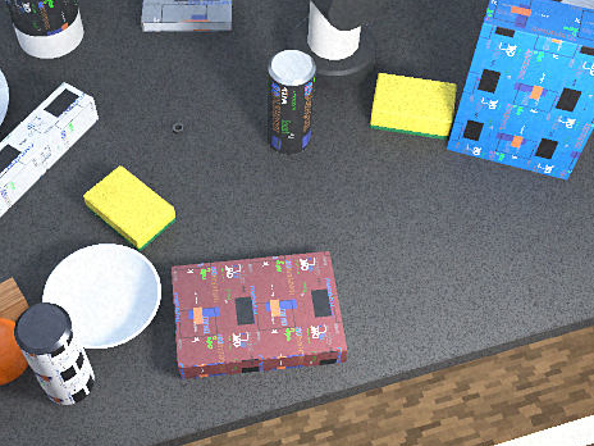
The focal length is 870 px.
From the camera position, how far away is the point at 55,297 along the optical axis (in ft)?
3.050

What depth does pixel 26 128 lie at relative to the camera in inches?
40.32

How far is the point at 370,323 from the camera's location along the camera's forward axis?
94.7cm

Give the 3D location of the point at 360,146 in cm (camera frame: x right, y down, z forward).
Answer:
(7.7, -9.4, 107.7)

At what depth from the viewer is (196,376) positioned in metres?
0.902

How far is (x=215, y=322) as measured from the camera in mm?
907

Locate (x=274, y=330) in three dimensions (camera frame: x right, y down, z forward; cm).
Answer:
(-2.4, 11.1, 90.5)

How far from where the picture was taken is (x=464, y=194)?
104.3 cm

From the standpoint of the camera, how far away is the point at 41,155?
1016 millimetres

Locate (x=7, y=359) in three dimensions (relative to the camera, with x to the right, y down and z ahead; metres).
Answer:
(-0.290, 0.136, 0.852)

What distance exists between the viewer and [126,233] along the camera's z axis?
3.195 ft

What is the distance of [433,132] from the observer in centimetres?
107.8
